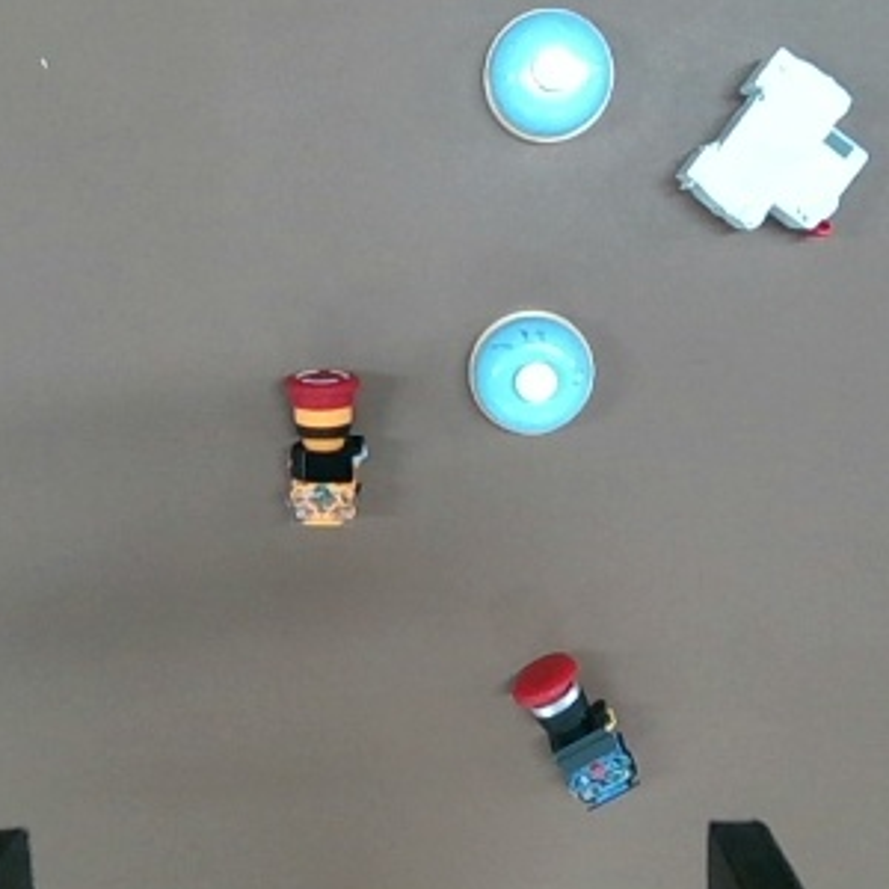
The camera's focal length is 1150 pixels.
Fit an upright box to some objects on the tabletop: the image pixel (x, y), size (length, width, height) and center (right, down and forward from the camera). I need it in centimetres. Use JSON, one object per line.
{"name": "small blue bowl", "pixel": [549, 72], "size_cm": [6.0, 5.8, 3.9], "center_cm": [5.0, -17.8, 55.3]}
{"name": "small blue bowl", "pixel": [528, 371], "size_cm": [6.0, 6.0, 3.6], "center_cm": [4.4, -3.5, 58.2]}
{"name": "toy figurine", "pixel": [588, 751], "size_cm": [8.0, 3.8, 3.3], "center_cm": [7.1, 15.0, 62.0]}

